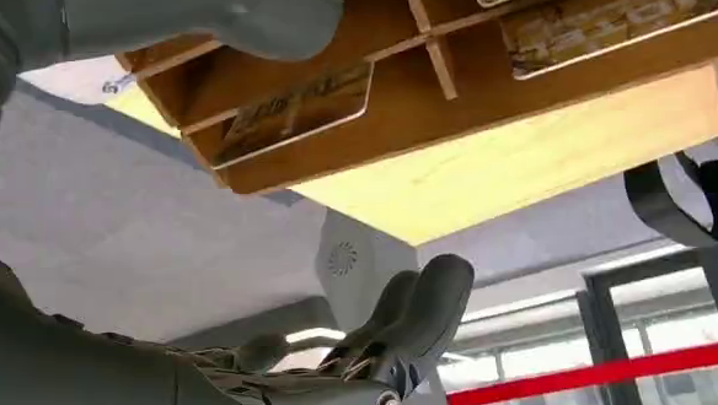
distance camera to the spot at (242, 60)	8 in
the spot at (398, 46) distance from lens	7 in
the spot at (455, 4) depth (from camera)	7 in
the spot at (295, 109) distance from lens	7 in
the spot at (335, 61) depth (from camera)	8 in
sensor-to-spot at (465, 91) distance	8 in
